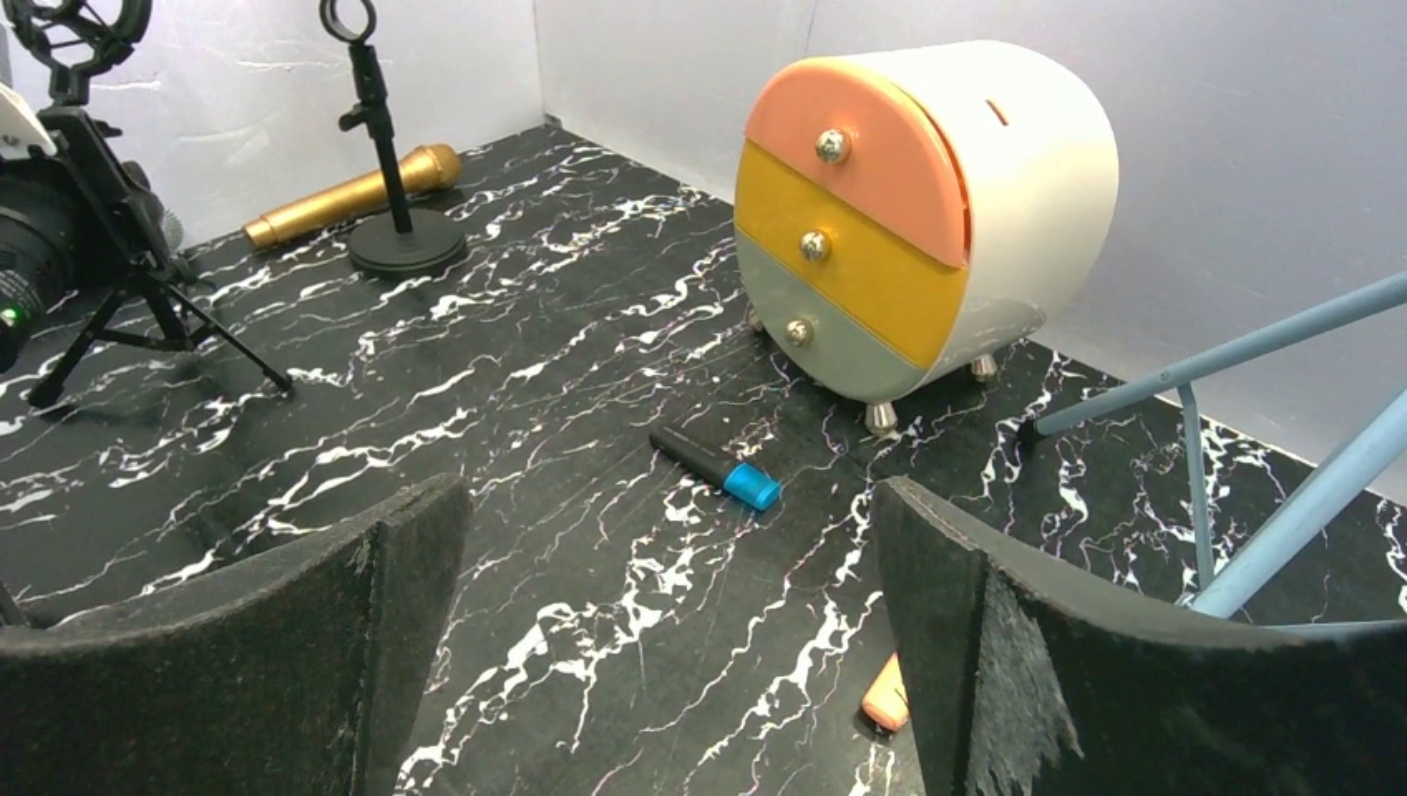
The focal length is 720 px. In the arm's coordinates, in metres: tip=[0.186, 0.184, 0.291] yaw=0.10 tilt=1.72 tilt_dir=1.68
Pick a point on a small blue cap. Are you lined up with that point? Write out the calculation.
Small blue cap: pixel (749, 485)
Spot straight below the gripper: below the image
Error right in the image ≈ 0.054 m
Error up in the image ≈ 0.238 m
Image right, in the arm's axes = (cos(yaw), sin(yaw)) = (cos(0.10), sin(0.10)) = (0.995, 0.100)
Image up, in the arm's axes = (-sin(yaw), cos(yaw)) = (-0.100, 0.995)
Move = error right × image right + error up × image up = 0.054 × (0.995, 0.100) + 0.238 × (-0.100, 0.995) = (0.030, 0.242) m
New position = tip + move = (0.186, 0.184) + (0.030, 0.242) = (0.216, 0.426) m
Distance to move = √(0.030² + 0.242²) = 0.244 m
Lined up (within 0.02 m)? 0.244 ≥ 0.02, so no
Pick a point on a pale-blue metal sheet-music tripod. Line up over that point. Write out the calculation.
Pale-blue metal sheet-music tripod: pixel (1374, 446)
Spot straight below the gripper: below the image
Error right in the image ≈ 0.267 m
Error up in the image ≈ 0.090 m
Image right, in the arm's axes = (cos(yaw), sin(yaw)) = (cos(0.10), sin(0.10)) = (0.995, 0.100)
Image up, in the arm's axes = (-sin(yaw), cos(yaw)) = (-0.100, 0.995)
Move = error right × image right + error up × image up = 0.267 × (0.995, 0.100) + 0.090 × (-0.100, 0.995) = (0.257, 0.116) m
New position = tip + move = (0.186, 0.184) + (0.257, 0.116) = (0.443, 0.300) m
Distance to move = √(0.257² + 0.116²) = 0.282 m
Lined up before the move (within 0.02 m)? 0.282 ≥ 0.02, so no
